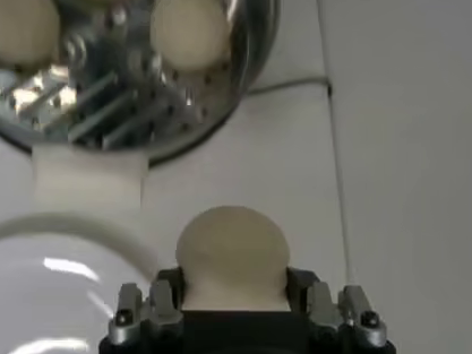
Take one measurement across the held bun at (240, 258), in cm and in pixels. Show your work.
Actual size ≈ 6.9 cm
Edges: (177, 258), (289, 258)
Size in pixels = 289 − 177 = 112 px
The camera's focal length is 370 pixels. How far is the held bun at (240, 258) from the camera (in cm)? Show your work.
Depth = focal length × actual size ÷ size in pixels = 370 × 6.9 ÷ 112 = 22.8 cm
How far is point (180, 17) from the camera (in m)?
0.32
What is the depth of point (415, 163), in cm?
54.8
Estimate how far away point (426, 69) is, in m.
0.58
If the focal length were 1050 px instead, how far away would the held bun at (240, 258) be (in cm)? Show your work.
Depth = focal length × actual size ÷ size in pixels = 1050 × 6.9 ÷ 112 = 64.7 cm
